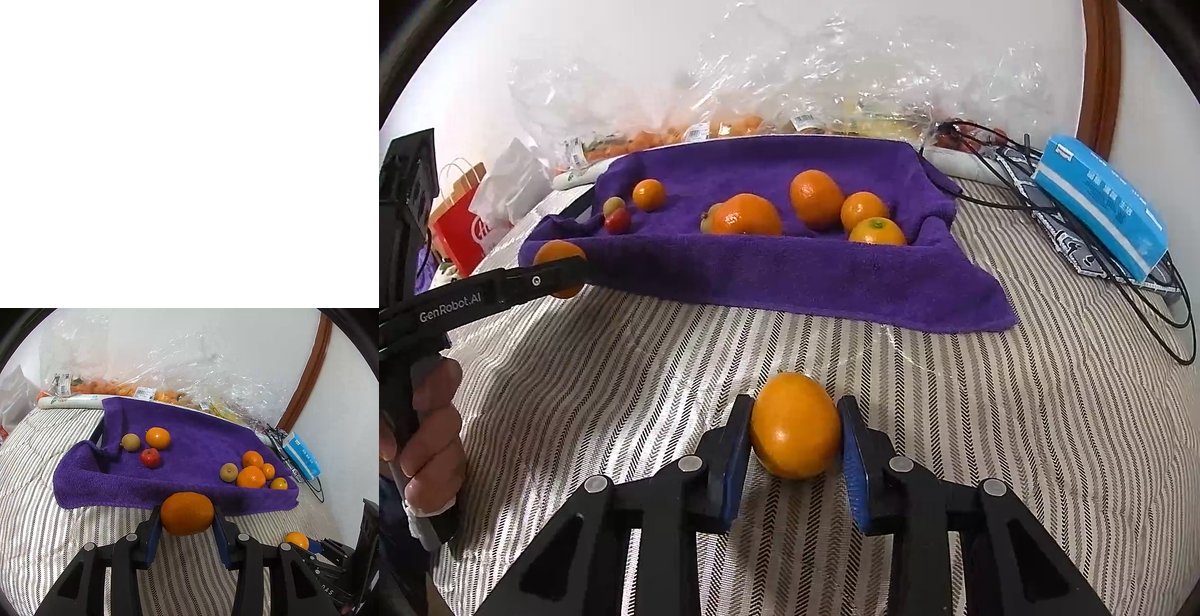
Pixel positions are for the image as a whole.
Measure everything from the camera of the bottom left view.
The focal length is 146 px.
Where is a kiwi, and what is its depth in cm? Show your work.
Position in the image: (228, 472)
Edges: (224, 481), (233, 463)
Apparent span = √((233 - 224)² + (481 - 463)²) = 20 px
Physical span ≈ 2.9 cm
Depth = focal length · physical span / apparent span = 146 · 2.9 / 20 = 21.2 cm
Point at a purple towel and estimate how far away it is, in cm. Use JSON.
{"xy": [189, 441], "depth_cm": 25.9}
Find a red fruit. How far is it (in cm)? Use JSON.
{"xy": [150, 458], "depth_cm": 16.9}
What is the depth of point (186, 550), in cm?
12.7
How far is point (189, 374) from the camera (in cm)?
33.9
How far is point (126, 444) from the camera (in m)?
0.178
